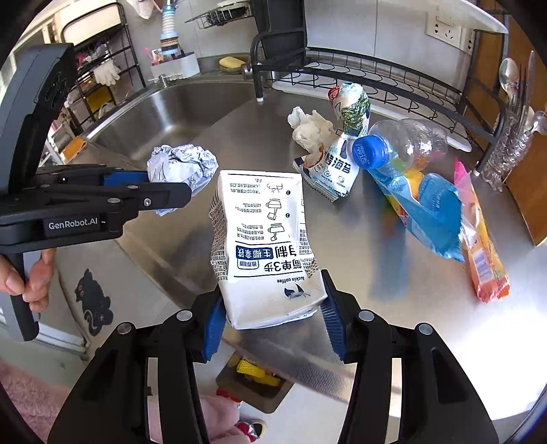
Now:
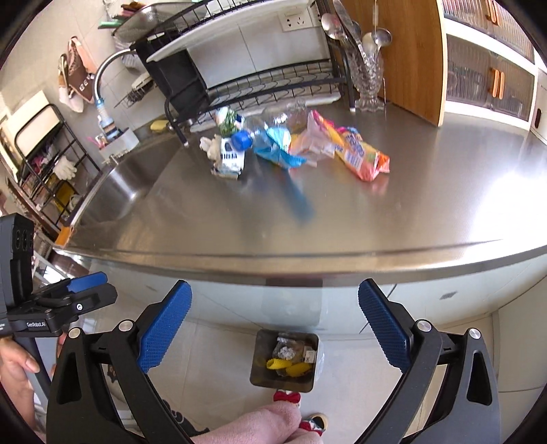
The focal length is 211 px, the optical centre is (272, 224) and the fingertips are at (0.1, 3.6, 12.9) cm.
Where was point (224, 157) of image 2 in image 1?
[334, 163]
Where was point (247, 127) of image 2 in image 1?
[381, 134]
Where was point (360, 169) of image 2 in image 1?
[484, 284]
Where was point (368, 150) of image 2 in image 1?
[496, 261]
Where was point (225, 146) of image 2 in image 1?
[342, 146]
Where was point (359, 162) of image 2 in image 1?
[488, 277]
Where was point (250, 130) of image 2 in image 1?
[388, 145]
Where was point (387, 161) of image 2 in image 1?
[508, 292]
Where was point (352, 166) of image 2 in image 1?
[477, 273]
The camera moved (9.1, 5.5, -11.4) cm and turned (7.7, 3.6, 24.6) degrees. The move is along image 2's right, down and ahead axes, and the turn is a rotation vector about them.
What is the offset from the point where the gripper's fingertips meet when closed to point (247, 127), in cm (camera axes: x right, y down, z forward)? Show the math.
Same point in image 1: (381, 134)
Lens distortion: too large to triangulate
Depth ~ 29.0 cm
Right of the camera ~ -3.8 cm
Down from the camera ~ -14.6 cm
From the fingertips = (right, down, depth) - fingertips = (-3.8, -14.6, 29.0) - (0.1, 3.6, 12.9) = (-3.9, -18.2, 16.1) cm
Between the fingers? no
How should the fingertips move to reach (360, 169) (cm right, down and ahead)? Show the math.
Same point in image 1: (484, 284)
Lens distortion: too large to triangulate
Depth ~ 23.8 cm
Right of the camera ~ 10.8 cm
Down from the camera ~ -6.8 cm
From the fingertips = (right, down, depth) - fingertips = (10.8, -6.8, 23.8) - (0.1, 3.6, 12.9) = (10.7, -10.4, 10.9) cm
Between the fingers? no
